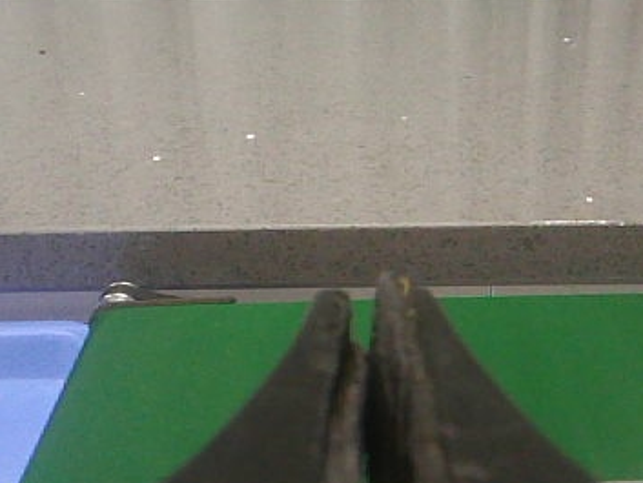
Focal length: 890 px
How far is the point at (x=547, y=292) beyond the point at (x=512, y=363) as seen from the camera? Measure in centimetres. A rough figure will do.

About 10 cm

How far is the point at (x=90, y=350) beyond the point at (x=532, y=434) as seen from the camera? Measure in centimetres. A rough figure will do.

About 40 cm

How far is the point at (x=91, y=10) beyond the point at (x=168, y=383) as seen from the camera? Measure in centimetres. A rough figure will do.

About 64 cm

